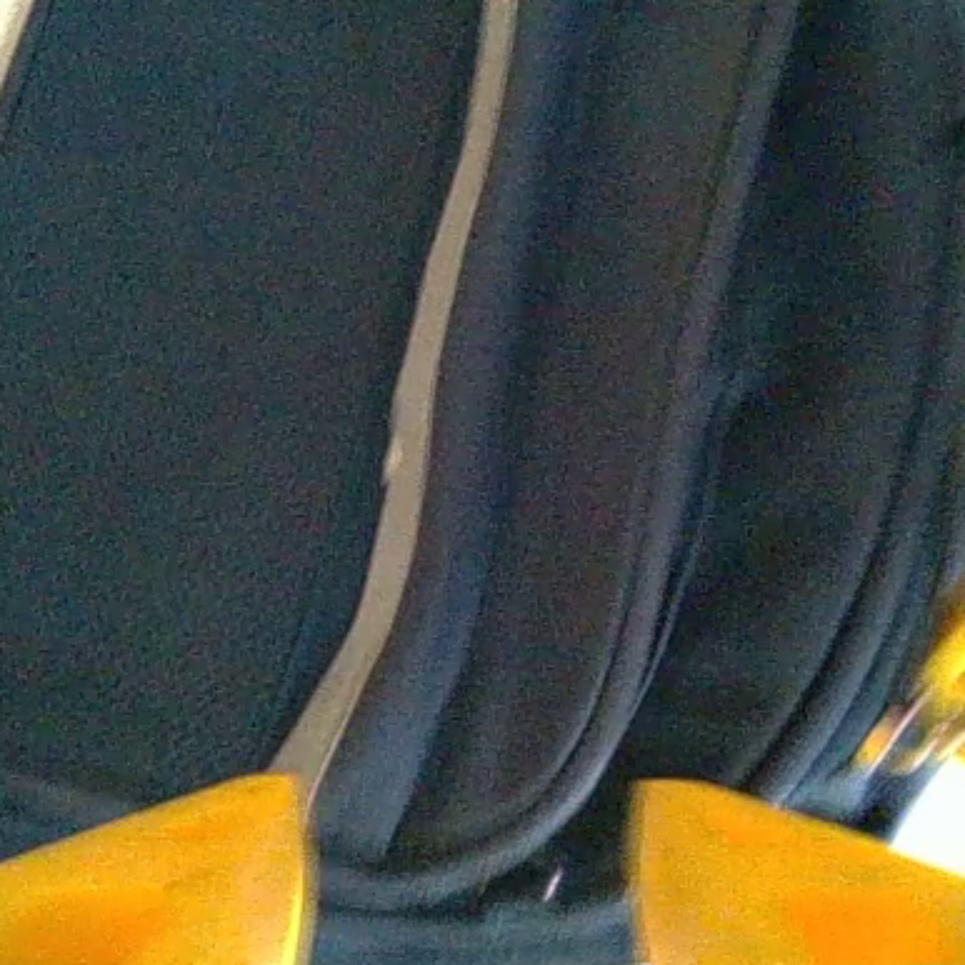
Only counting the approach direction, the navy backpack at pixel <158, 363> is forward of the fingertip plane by 5 in.
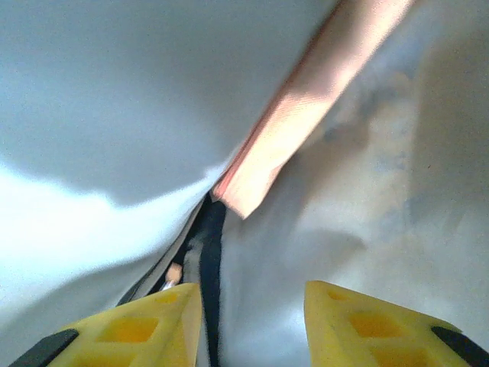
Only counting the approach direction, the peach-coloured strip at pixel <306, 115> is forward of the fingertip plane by 4 in.
